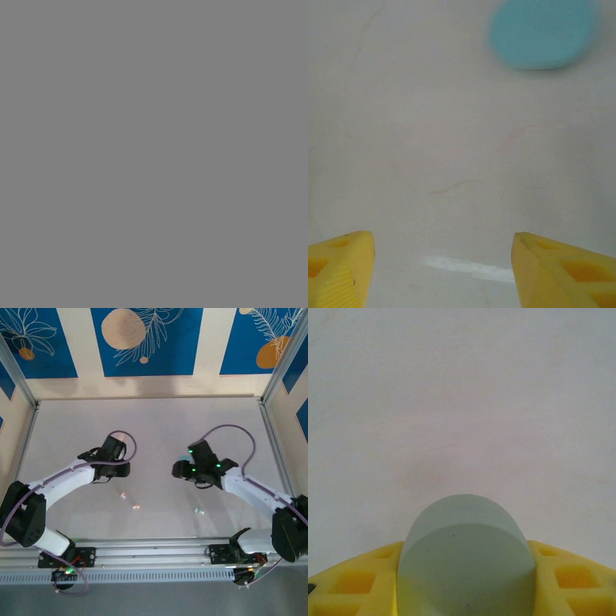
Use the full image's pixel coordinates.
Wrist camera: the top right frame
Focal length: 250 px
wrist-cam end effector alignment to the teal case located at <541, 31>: 5.6 centimetres to the right, then 7.0 centimetres up.
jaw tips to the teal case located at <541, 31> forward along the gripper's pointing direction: 9.0 centimetres.
